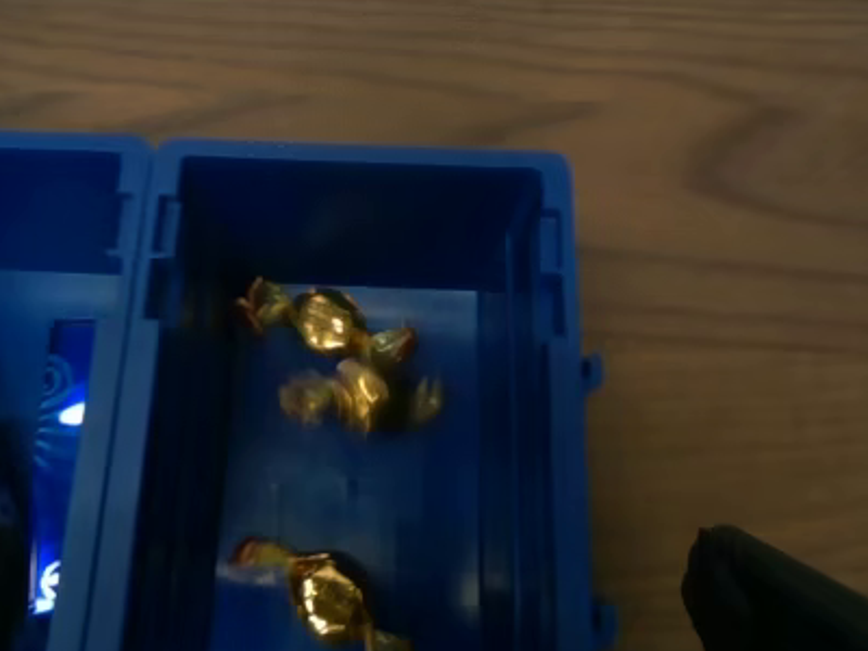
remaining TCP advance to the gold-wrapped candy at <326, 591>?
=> 2.6 in
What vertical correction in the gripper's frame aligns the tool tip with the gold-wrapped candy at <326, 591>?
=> 3.6 in down
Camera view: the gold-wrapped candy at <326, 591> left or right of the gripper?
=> left
